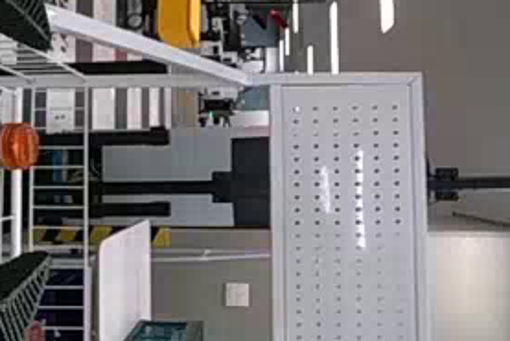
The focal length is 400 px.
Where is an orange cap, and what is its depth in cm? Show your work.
Position in the image: (17, 142)
Edges: (17, 124), (17, 168)
Size in pixels = 168 − 124 = 44 px
Actual size ≈ 3.5 cm
Depth = focal length × actual size / size in pixels = 400 × 3.5 / 44 = 31.8 cm
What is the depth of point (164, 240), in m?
2.145
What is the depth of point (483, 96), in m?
2.468
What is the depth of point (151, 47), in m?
0.380
